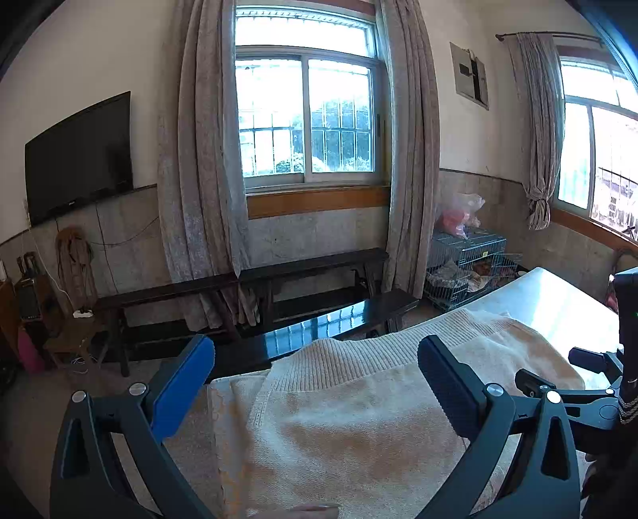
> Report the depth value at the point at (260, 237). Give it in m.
1.396 meters
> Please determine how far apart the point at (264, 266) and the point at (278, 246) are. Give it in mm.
153 millimeters
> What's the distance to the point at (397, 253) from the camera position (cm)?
158.1 centimeters
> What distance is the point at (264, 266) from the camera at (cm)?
140.3 centimeters
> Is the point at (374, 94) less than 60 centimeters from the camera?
No
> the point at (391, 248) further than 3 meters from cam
No
